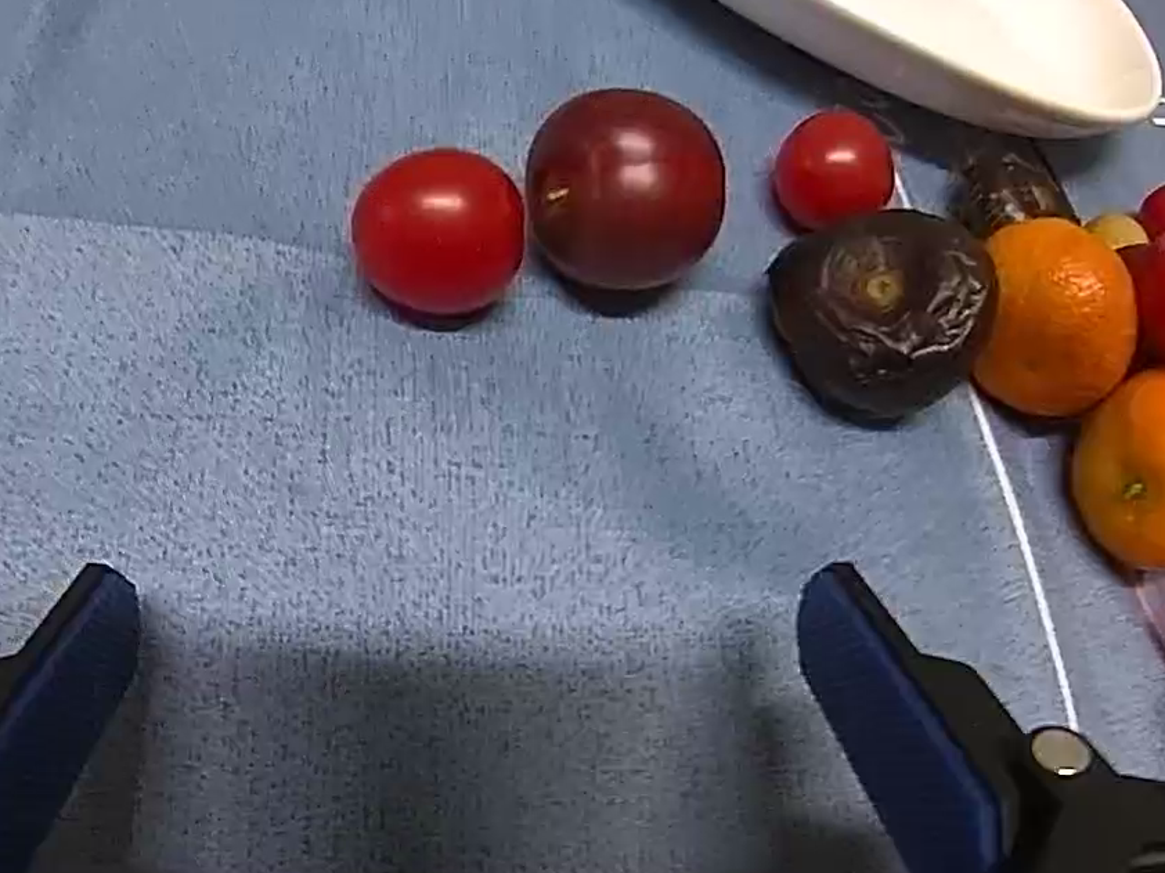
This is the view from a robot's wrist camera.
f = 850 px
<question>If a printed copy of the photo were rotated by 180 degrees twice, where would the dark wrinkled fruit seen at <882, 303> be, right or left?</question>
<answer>right</answer>
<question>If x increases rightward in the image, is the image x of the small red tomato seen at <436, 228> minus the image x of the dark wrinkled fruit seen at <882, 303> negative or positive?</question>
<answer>negative</answer>
